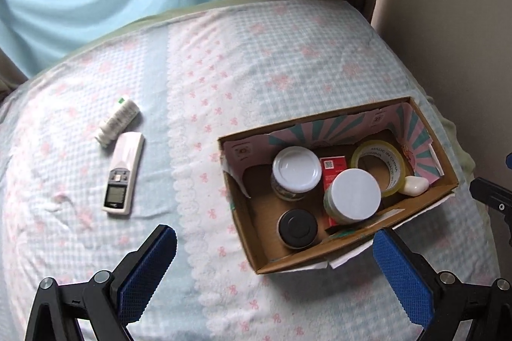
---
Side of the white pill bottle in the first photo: left.
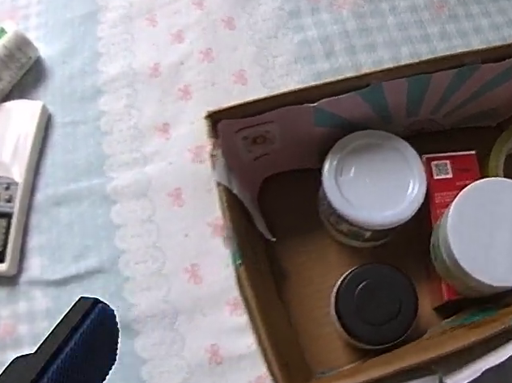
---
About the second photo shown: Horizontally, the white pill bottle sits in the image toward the left.
